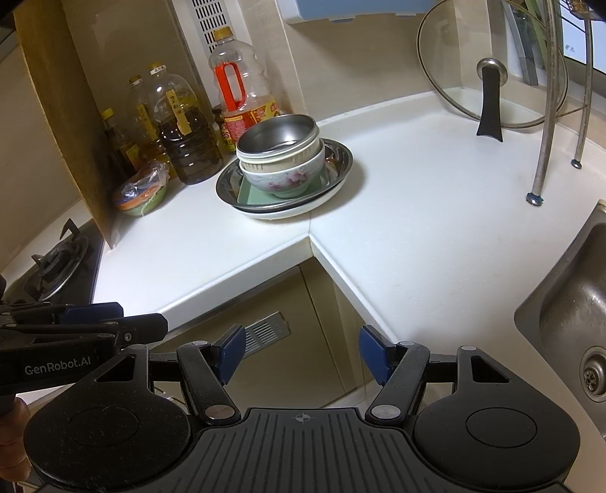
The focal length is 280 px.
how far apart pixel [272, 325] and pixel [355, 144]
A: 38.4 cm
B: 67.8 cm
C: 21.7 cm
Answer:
A: 38.4 cm
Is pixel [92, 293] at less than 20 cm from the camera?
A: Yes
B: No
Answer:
B: No
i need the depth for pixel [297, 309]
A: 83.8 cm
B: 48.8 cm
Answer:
B: 48.8 cm
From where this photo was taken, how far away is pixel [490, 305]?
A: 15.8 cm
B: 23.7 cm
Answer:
B: 23.7 cm
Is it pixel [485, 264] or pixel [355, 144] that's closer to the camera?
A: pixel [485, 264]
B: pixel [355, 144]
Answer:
A: pixel [485, 264]
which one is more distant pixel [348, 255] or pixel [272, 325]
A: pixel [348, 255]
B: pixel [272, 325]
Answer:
B: pixel [272, 325]
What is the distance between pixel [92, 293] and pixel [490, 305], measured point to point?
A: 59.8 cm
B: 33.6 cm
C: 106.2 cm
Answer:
A: 59.8 cm
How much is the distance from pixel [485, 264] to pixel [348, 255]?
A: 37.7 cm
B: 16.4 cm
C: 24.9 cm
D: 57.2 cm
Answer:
B: 16.4 cm
